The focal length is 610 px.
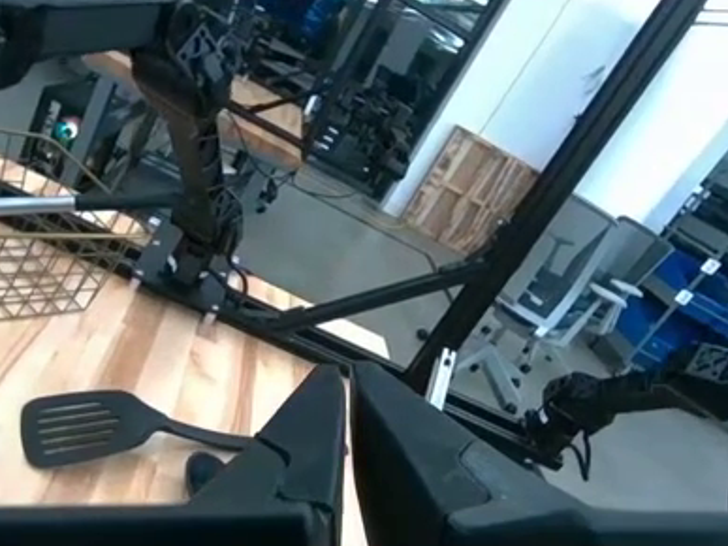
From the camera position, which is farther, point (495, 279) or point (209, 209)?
point (495, 279)

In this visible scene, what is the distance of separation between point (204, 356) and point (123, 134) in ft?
8.207

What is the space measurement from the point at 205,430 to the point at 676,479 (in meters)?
3.752

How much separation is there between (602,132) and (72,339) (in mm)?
650

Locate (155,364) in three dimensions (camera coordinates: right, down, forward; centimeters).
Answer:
(-23.4, 10.2, 65.6)

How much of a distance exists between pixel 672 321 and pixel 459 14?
109.70 inches

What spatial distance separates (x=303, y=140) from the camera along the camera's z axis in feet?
6.959

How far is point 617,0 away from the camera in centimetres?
464.5

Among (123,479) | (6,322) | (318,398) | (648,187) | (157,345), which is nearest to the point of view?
(318,398)

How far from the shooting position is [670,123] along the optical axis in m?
4.069

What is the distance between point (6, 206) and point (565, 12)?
486.7 centimetres

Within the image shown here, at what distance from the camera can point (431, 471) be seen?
0.221 ft

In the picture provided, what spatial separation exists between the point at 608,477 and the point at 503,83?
3.047m

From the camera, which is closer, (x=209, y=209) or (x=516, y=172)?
(x=209, y=209)

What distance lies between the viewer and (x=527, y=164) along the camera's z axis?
509.8 centimetres

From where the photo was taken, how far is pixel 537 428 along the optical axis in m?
0.976

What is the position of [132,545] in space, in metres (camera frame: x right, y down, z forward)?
(-0.013, 0.016, 0.033)

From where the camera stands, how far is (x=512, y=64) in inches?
191.82

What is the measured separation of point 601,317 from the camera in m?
3.519

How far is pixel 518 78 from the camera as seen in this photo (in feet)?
16.065

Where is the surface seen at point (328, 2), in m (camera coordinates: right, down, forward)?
(-0.211, -1.512, 3.436)

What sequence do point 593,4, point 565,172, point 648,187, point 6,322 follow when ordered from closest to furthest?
point 6,322 → point 565,172 → point 648,187 → point 593,4

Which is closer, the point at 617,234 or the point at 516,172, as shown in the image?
the point at 617,234
